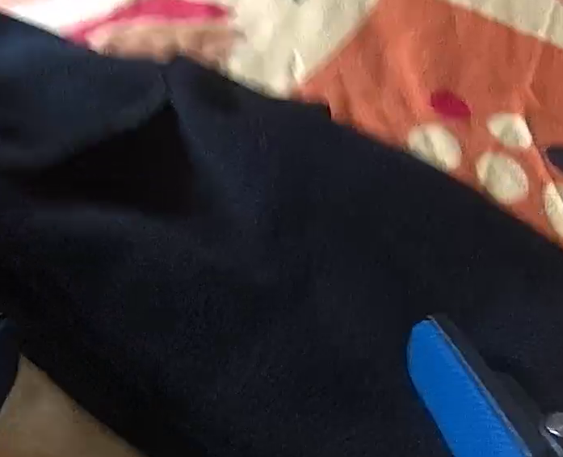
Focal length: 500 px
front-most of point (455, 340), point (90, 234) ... Point (455, 340)
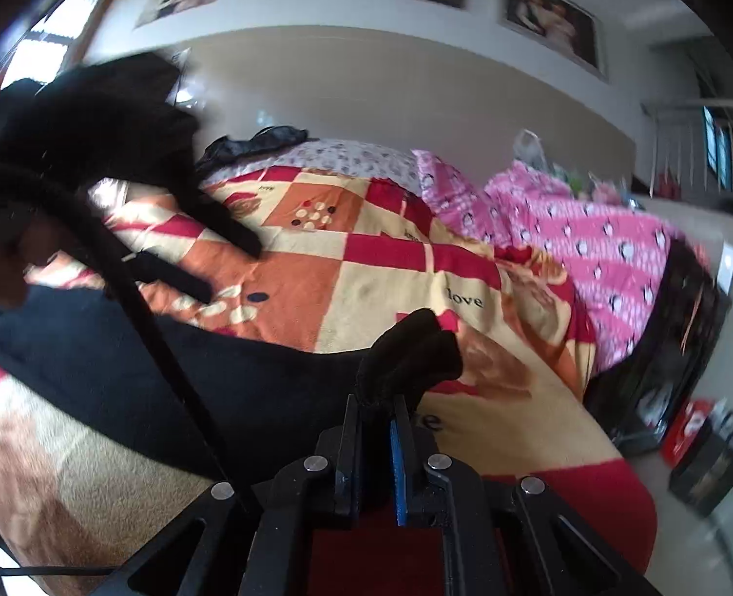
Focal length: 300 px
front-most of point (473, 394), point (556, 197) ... Point (473, 394)
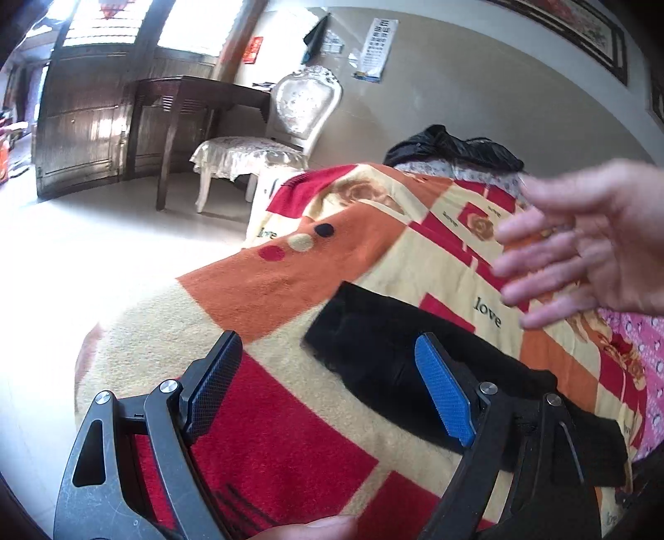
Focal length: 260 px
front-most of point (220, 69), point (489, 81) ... Point (489, 81)
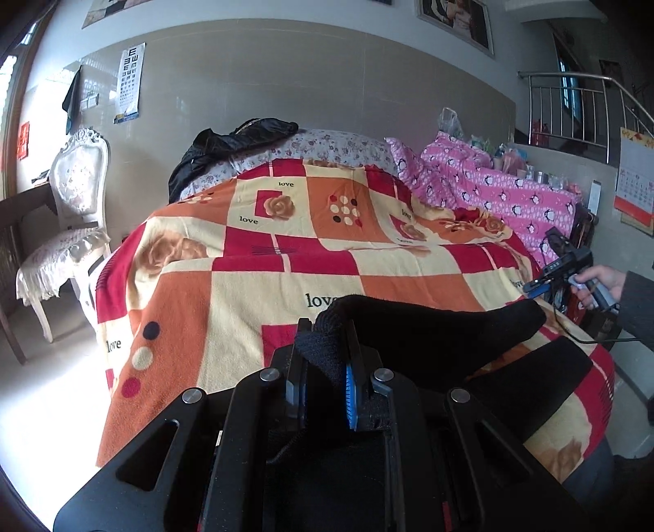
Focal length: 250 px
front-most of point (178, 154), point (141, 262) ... Point (141, 262)
